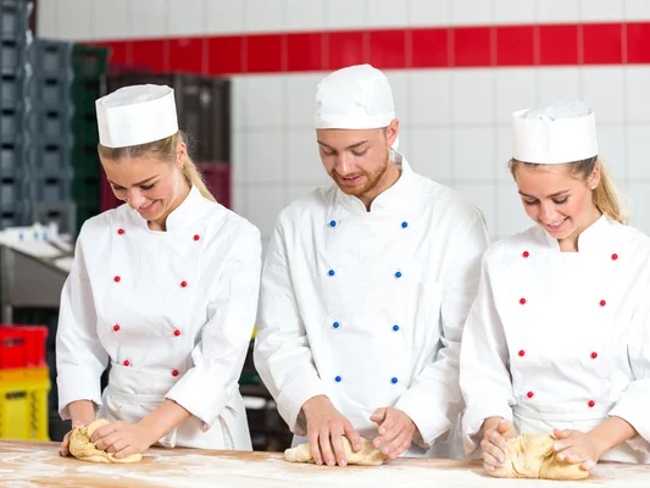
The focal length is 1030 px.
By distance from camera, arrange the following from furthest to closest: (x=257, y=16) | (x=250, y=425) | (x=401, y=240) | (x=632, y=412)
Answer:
1. (x=257, y=16)
2. (x=250, y=425)
3. (x=401, y=240)
4. (x=632, y=412)

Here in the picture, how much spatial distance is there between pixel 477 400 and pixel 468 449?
0.36ft

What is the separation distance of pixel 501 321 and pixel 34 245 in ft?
9.52

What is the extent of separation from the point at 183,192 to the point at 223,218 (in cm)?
11

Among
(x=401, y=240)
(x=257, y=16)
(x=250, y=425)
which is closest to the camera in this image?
(x=401, y=240)

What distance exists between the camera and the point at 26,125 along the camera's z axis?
15.3 feet

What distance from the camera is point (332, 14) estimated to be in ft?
16.7

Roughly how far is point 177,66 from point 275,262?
3.03 meters

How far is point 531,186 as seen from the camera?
2.09 m

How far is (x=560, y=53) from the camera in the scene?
488 cm

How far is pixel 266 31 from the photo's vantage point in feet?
16.9

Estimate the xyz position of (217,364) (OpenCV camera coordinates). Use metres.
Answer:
(-0.23, 0.26, 2.22)

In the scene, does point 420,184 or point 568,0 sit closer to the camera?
point 420,184

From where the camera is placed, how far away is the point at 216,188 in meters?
5.05

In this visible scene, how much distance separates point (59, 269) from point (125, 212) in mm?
2123

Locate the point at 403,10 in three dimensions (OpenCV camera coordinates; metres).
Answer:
(0.38, -1.14, 5.02)

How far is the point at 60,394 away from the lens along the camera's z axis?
7.74 feet

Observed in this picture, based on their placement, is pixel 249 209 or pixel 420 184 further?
pixel 249 209

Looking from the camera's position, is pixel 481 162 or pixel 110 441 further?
pixel 481 162

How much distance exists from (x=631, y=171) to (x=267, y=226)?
1786 millimetres

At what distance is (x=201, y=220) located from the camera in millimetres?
2347

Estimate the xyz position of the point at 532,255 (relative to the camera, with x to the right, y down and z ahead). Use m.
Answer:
(0.44, 0.02, 2.19)

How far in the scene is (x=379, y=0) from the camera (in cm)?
504
